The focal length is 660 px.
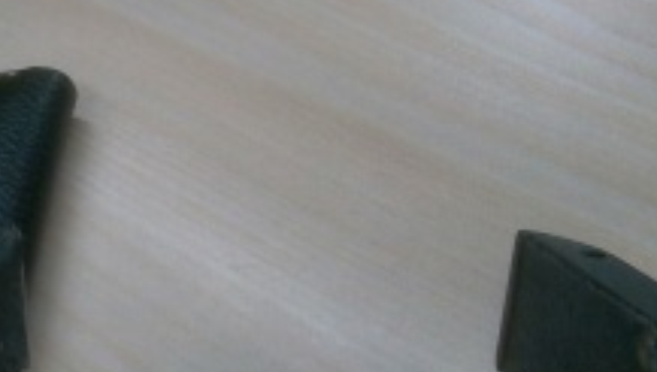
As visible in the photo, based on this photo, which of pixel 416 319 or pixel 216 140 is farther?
pixel 216 140

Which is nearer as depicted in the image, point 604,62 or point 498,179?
point 498,179

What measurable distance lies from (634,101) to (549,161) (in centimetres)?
2.8

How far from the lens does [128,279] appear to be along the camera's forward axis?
0.139 meters

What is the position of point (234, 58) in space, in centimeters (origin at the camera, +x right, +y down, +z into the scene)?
(-2.5, -3.4, 17.4)

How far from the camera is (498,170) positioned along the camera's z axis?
160 mm

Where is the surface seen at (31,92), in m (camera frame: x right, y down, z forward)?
(-0.070, -0.023, 0.147)

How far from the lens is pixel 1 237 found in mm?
83

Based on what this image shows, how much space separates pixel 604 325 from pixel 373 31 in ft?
0.382

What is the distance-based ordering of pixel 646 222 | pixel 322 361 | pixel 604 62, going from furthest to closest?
1. pixel 604 62
2. pixel 646 222
3. pixel 322 361

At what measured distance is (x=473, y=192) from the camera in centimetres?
15.6

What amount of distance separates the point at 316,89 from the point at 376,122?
0.018m

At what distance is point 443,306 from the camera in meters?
0.141

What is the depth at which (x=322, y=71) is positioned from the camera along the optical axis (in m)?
0.173

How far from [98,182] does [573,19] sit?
0.129 metres

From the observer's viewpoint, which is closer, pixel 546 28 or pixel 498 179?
pixel 498 179

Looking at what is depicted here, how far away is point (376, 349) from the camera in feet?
0.442

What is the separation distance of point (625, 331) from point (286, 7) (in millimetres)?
132

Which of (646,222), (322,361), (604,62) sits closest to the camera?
(322,361)

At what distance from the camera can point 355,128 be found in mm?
164

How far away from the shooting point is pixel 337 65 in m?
0.175

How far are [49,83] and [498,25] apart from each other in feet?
0.378

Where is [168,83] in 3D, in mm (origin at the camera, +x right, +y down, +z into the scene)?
(-42, -27, 169)
